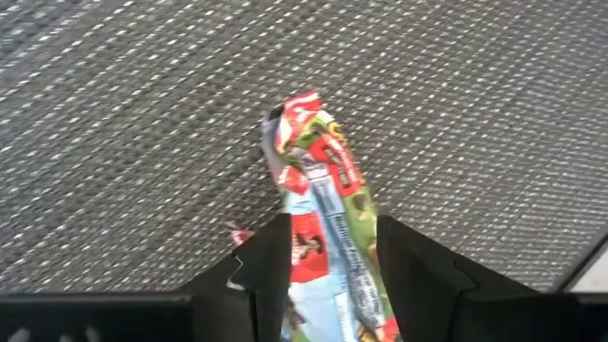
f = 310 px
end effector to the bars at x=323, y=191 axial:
1.3 inches
